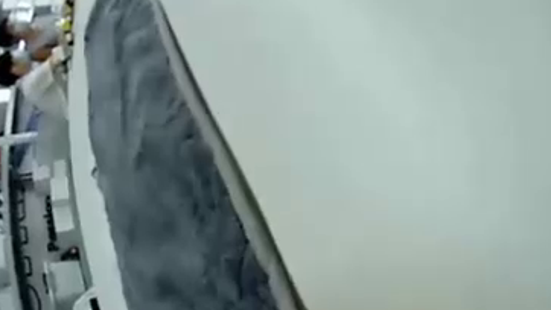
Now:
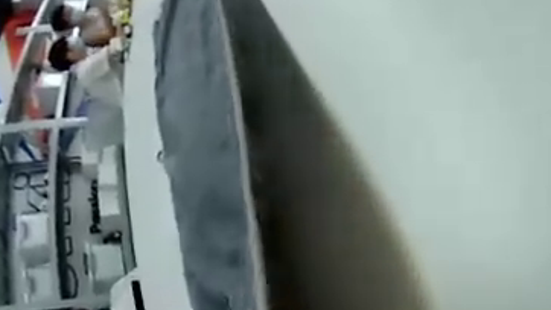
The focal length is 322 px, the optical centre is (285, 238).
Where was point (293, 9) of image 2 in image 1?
[226, 6]
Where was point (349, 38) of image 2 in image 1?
[288, 33]
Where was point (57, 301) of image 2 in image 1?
out of view
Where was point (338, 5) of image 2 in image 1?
out of view
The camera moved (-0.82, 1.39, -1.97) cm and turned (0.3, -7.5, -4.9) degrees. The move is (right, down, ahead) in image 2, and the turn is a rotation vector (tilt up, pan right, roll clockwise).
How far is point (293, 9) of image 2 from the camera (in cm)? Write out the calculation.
In image 1: (226, 6)
Lens distortion: too large to triangulate
Depth ≈ 18.5 cm
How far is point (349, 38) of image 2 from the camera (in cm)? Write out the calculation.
In image 1: (288, 33)
Lens distortion: too large to triangulate
Depth ≈ 14.9 cm
